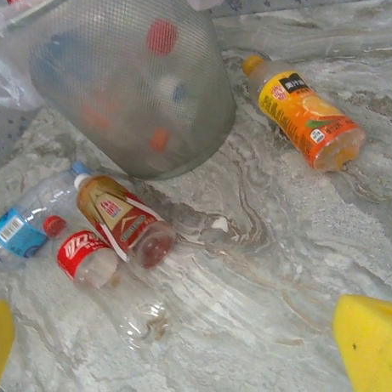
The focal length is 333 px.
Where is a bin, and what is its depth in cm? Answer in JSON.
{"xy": [126, 77], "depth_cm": 32.7}
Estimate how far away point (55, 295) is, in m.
0.457
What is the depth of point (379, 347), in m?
0.075
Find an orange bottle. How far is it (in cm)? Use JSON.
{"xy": [304, 120], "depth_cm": 36.3}
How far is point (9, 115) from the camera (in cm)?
75.4
